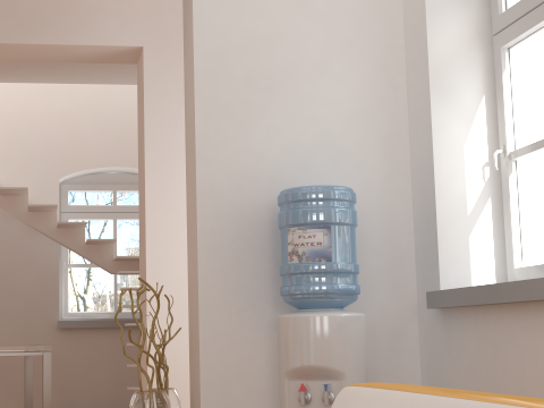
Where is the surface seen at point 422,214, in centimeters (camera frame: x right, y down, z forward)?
(74, 5, 512)

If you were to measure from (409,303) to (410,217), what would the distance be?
0.44 m

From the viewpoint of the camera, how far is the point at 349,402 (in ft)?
9.82

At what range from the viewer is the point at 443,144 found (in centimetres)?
500

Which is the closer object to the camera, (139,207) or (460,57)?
(460,57)

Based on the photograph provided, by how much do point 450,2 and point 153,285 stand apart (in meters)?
3.25

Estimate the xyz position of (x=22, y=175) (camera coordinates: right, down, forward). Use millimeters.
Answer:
(-2806, -325, 11099)

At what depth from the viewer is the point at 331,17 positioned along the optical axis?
17.3 ft

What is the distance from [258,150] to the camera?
16.7 feet

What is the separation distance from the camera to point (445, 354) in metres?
4.83

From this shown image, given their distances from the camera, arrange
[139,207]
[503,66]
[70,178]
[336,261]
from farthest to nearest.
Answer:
[70,178] → [139,207] → [503,66] → [336,261]

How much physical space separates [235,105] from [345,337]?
1315 millimetres

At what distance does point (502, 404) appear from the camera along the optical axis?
2.15 metres

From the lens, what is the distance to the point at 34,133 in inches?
441

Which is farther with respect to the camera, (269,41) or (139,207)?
(139,207)

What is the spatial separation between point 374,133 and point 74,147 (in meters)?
6.63

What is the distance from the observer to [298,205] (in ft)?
15.5

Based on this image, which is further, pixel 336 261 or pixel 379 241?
pixel 379 241

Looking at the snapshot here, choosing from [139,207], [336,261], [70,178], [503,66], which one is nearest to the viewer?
[336,261]

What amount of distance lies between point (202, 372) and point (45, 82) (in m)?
5.87

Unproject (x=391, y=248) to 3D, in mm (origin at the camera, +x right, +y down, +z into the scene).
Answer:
(602, 227, 5190)

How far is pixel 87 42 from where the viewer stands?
7.46 metres

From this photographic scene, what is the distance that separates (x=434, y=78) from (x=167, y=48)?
3.07 meters
